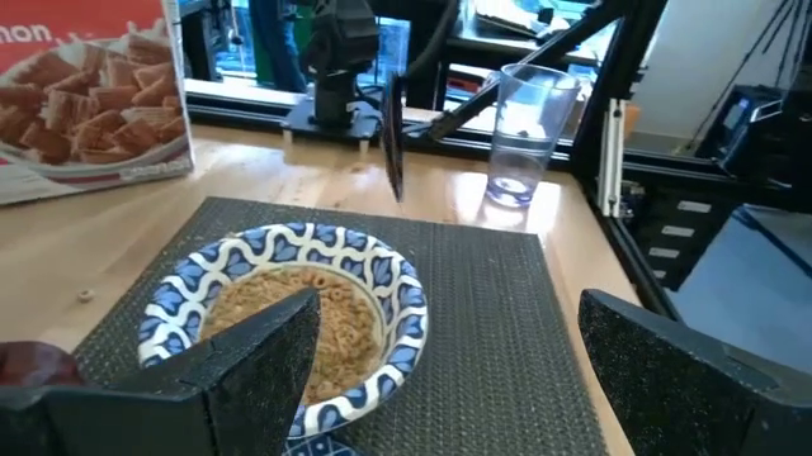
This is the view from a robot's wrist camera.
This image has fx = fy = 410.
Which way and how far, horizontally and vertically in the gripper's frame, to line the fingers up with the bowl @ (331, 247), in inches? left: 3.0 inches, down: 3.0 inches
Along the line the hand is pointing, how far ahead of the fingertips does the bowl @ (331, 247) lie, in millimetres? 226 millimetres
